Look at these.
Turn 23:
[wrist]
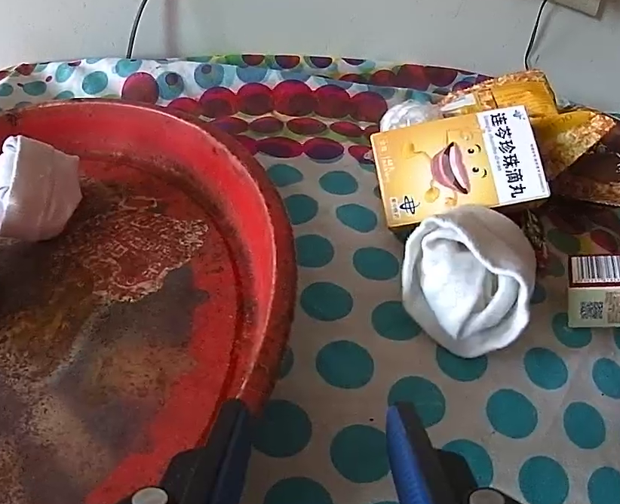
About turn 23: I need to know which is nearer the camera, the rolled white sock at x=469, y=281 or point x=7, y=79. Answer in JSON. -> {"result": "rolled white sock at x=469, y=281"}
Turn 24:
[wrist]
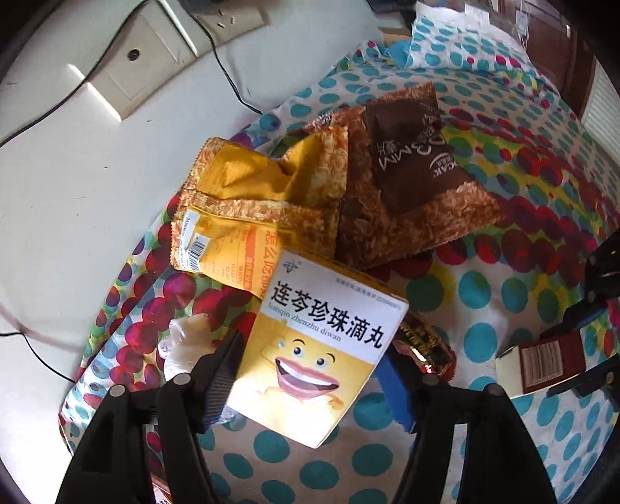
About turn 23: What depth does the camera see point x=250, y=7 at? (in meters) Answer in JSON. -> {"result_m": 0.373}
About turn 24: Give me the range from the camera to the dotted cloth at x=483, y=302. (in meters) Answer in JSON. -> {"result_m": 0.119}
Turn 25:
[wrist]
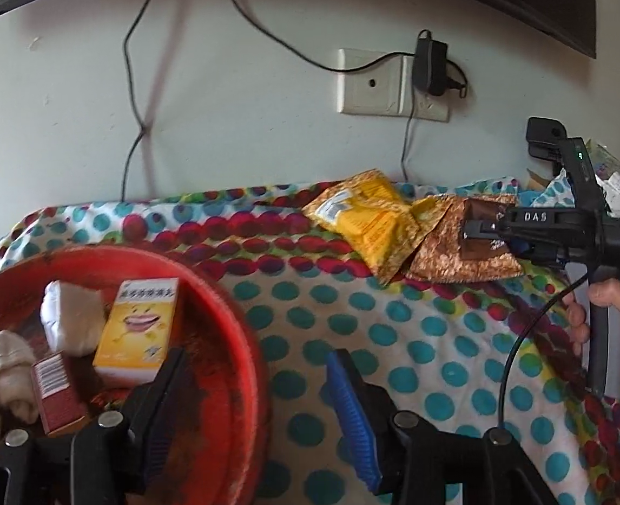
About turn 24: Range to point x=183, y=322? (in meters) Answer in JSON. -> {"result_m": 0.134}
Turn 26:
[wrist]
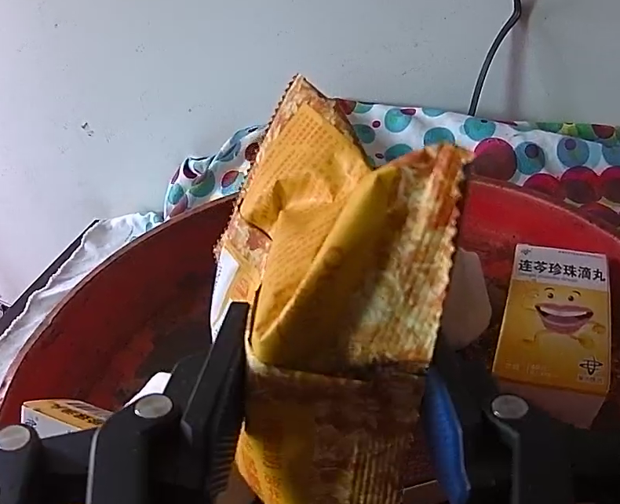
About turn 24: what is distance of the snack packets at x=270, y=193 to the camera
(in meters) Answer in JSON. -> {"result_m": 0.116}
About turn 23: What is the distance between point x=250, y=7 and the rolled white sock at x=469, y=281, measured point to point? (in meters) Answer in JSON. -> {"result_m": 0.324}
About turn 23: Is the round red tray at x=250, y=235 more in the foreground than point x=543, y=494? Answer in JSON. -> {"result": false}
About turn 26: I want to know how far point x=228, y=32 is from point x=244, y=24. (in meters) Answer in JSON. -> {"result_m": 0.020}
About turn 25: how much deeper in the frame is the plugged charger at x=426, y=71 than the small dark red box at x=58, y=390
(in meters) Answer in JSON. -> {"result_m": 0.195}
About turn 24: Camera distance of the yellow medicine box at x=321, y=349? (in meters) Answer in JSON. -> {"result_m": 0.088}
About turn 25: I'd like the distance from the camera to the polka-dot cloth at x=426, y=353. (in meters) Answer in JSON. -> {"result_m": 0.250}
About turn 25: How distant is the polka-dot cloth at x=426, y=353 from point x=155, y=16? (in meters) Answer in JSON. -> {"result_m": 0.431}
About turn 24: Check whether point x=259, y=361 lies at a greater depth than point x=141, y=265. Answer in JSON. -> {"result": false}
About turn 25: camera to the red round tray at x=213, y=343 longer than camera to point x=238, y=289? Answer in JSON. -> {"result": false}
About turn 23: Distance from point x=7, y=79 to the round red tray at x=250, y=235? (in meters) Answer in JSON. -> {"result_m": 0.312}
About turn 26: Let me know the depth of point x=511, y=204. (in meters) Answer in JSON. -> {"result_m": 0.261}
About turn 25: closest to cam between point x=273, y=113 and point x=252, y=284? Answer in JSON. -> {"result": "point x=252, y=284"}
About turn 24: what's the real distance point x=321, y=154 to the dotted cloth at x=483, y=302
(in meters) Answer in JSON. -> {"result_m": 0.134}
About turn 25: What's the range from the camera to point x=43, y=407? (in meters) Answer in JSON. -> {"result_m": 0.141}
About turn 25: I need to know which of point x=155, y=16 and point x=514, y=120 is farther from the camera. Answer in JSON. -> {"result": "point x=514, y=120"}
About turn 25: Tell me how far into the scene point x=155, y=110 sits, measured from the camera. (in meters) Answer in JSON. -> {"result_m": 0.336}
